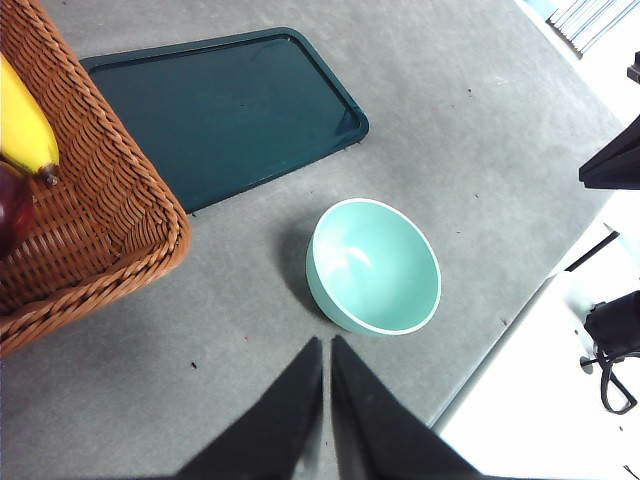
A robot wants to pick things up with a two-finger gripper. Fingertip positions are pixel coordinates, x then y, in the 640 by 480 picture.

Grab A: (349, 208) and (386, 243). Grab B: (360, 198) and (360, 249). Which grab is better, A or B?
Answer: B

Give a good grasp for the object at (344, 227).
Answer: [[381, 293], [416, 339]]

